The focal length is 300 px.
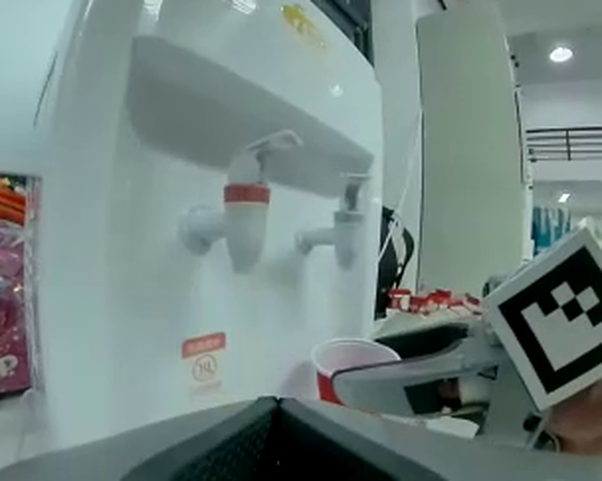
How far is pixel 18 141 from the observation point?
0.482 m

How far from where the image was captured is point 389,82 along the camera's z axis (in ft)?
4.553

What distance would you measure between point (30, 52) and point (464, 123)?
1473mm

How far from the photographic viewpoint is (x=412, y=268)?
121.7 cm

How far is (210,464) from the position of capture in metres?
0.066

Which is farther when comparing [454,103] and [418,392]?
[454,103]

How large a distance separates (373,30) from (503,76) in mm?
752

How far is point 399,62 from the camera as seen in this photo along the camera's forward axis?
1363 mm

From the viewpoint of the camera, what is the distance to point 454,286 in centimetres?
113.0

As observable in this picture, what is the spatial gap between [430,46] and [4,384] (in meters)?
1.840

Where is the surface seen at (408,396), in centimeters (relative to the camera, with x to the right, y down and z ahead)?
(7.9, 11.0, 19.3)

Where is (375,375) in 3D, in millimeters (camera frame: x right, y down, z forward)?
(55, 97, 203)

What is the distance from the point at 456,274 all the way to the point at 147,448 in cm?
125.9

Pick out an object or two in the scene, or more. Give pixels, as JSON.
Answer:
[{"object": "red tap", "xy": [246, 204]}]

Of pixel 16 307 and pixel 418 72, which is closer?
pixel 16 307

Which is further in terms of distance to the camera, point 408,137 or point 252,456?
point 408,137

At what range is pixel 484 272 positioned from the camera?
1066 mm

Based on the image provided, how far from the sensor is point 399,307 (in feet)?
2.907
